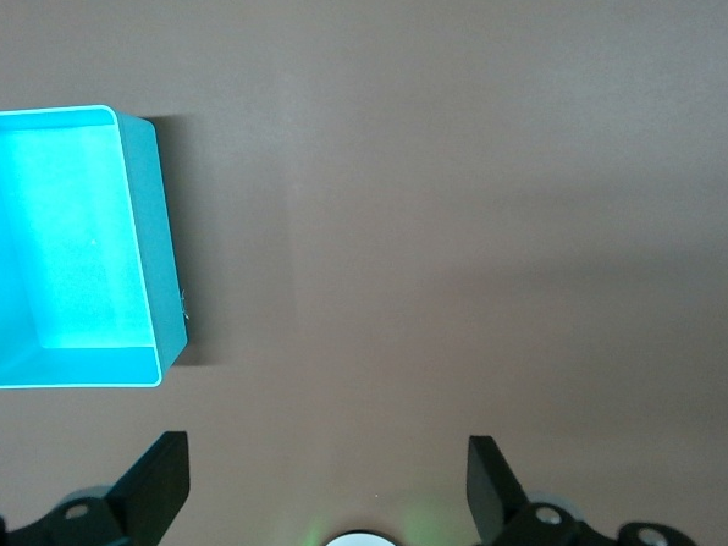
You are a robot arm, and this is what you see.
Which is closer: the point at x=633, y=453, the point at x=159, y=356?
The point at x=159, y=356.
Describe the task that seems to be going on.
The gripper is over a plain surface near a bin, but it isn't holding anything and no clear task is visible.
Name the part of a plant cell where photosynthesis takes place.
The chloroplast
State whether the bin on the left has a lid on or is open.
The bin is open at the top.
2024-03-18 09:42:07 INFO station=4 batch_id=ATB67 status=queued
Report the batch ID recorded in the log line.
The batch ID is ATB67.
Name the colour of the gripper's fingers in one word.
Black
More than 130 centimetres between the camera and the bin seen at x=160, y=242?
No.
